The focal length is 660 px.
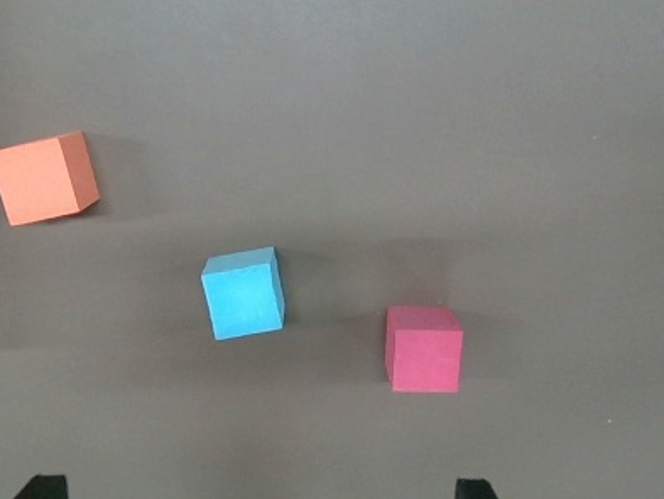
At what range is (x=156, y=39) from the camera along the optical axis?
55.2 cm

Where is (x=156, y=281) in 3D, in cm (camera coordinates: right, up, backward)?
(-16.5, -3.0, -60.8)

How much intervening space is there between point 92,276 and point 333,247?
0.227 meters

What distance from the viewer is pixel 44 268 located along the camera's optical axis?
599 mm

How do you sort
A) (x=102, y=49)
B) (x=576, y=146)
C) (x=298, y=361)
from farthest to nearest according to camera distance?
(x=298, y=361), (x=576, y=146), (x=102, y=49)

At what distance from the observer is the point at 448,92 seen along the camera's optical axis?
22.69 inches

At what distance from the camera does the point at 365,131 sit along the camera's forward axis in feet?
1.908

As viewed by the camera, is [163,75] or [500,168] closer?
[163,75]

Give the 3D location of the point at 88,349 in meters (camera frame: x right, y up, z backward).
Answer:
(-0.235, -0.096, -0.621)

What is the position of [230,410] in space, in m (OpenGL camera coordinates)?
(-0.101, -0.159, -0.645)

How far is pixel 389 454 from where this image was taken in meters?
0.666

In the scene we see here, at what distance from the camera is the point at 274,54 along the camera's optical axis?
56.1 cm

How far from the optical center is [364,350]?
636mm

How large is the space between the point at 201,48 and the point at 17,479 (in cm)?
46.9

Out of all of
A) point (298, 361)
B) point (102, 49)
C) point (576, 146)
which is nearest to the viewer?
point (102, 49)

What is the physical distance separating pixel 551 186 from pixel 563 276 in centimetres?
8.7

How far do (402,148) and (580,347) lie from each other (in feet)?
0.867

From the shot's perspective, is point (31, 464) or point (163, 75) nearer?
point (163, 75)

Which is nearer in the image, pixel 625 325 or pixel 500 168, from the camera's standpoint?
pixel 500 168

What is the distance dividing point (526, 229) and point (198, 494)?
42.1 centimetres

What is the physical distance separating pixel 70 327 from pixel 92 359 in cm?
3.8

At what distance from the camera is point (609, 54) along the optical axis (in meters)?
0.575

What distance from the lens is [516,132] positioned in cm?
58.9
